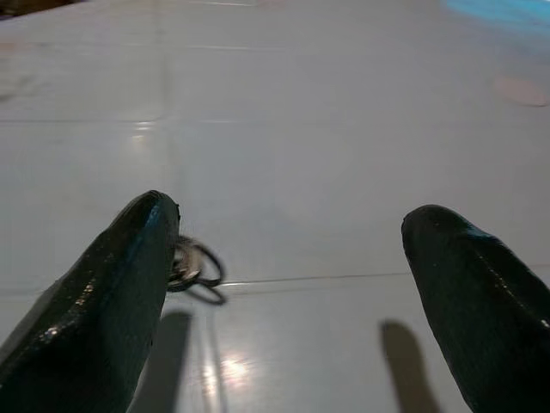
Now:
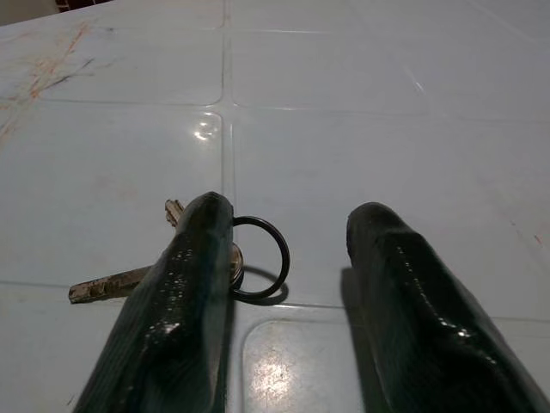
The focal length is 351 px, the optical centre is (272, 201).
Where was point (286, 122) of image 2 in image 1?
[223, 133]
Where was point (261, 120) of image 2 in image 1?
[201, 133]
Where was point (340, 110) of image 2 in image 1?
[270, 120]
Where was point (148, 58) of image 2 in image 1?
[86, 75]
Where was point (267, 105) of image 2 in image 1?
[205, 118]
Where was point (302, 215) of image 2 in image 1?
[241, 212]
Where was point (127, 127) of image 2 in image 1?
[75, 144]
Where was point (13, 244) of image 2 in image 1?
out of view
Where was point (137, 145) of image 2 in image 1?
[87, 161]
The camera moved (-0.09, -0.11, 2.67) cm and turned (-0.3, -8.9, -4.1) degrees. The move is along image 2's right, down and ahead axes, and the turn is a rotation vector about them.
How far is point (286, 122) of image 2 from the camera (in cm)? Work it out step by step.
In image 1: (223, 133)
Lens distortion: small
Without the rotation = (223, 133) rotated by (0.3, 8.9, 4.1) degrees = (283, 130)
Disparity in y = 130 - 122 = 8 px, too small to triangulate
Depth ≈ 17.7 cm
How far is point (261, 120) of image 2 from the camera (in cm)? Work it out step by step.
In image 1: (201, 133)
Lens distortion: small
Without the rotation = (201, 133) rotated by (0.3, 8.9, 4.1) degrees = (261, 129)
Disparity in y = 129 - 120 = 9 px, too small to triangulate
Depth ≈ 17.8 cm
